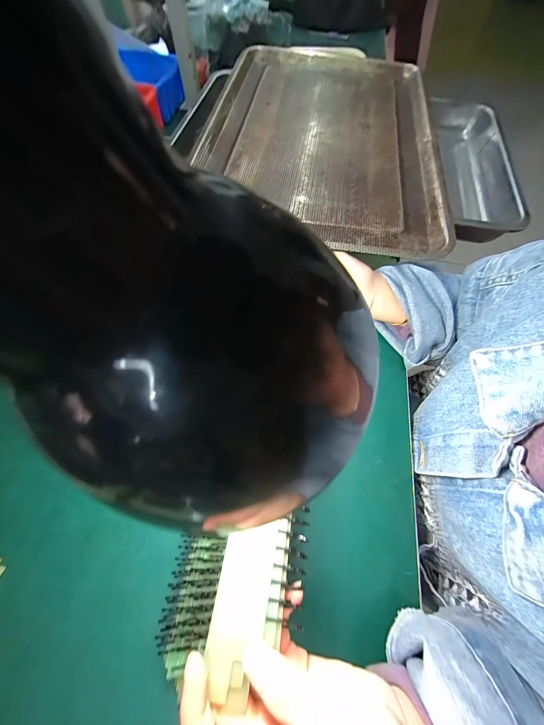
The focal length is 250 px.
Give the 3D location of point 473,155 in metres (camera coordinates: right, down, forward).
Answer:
(0.403, -0.413, 0.498)

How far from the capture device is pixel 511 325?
0.767ft

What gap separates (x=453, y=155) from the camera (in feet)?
1.84

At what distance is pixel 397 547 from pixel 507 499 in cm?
11.6

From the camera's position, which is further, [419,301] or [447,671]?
[419,301]

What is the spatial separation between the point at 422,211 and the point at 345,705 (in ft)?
1.63

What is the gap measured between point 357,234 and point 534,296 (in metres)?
0.21

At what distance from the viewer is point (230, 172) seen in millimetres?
394

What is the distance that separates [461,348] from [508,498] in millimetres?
166

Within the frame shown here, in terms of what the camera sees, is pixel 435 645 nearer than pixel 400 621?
Yes

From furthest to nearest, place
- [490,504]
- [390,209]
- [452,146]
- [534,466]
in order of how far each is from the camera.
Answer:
1. [452,146]
2. [390,209]
3. [490,504]
4. [534,466]

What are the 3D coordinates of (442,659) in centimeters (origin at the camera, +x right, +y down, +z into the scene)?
(11.1, 19.3, 16.2)

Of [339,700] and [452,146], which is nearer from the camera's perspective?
[339,700]

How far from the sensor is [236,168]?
1.296 feet

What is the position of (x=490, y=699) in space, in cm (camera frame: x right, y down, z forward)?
(13.4, 20.7, 15.3)

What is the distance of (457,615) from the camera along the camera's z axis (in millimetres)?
217

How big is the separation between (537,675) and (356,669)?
14.3 cm

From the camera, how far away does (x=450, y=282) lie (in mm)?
314

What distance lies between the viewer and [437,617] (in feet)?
0.67

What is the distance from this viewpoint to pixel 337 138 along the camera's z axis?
1.450 feet

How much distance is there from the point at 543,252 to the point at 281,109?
532mm

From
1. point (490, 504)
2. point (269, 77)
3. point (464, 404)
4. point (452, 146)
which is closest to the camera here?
point (490, 504)

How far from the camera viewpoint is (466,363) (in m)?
0.25
